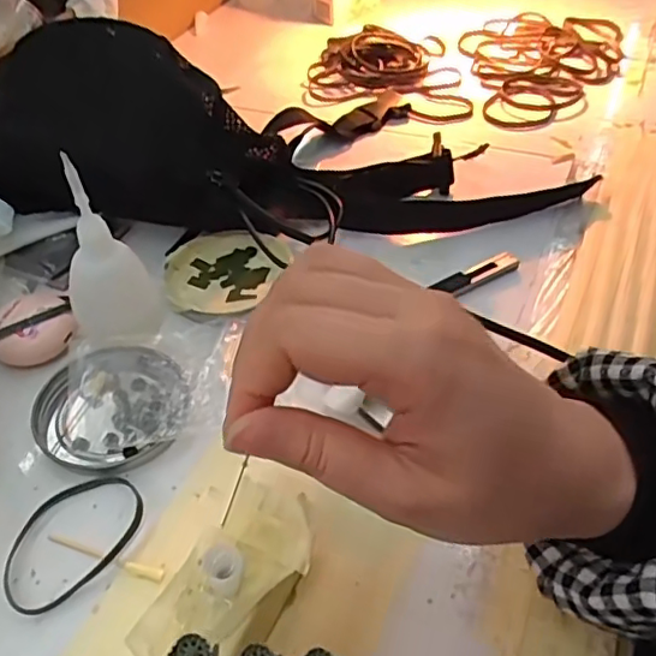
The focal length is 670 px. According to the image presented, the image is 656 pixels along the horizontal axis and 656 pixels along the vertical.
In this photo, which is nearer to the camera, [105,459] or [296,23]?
[105,459]

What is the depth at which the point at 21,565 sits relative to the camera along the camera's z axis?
0.28 m

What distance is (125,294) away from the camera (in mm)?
350

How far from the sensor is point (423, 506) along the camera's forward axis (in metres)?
0.20

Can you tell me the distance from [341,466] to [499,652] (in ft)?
0.40

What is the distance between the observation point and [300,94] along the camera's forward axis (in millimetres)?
600

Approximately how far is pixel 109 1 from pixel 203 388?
0.41m

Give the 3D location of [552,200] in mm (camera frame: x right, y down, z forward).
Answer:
(144, -82, 450)

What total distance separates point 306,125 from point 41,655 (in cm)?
38.6

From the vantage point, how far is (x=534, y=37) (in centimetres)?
63.3

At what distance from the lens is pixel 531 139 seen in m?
0.53

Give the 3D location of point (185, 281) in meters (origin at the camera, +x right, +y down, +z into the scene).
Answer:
(-0.089, -0.029, 0.417)

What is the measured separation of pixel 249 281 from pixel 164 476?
5.72 inches

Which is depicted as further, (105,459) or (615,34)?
(615,34)

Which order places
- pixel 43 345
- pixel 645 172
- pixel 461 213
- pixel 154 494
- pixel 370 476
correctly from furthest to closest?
1. pixel 645 172
2. pixel 461 213
3. pixel 43 345
4. pixel 154 494
5. pixel 370 476

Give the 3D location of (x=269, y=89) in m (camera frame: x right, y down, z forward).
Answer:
(-0.054, -0.217, 0.617)

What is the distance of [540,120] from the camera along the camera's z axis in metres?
0.54

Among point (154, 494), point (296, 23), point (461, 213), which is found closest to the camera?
point (154, 494)

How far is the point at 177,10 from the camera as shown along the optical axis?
71.0 centimetres

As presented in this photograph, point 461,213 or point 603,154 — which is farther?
point 603,154

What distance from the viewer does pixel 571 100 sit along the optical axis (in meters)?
0.57

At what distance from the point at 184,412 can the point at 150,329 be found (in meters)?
0.06

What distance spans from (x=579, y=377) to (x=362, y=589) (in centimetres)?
12.2
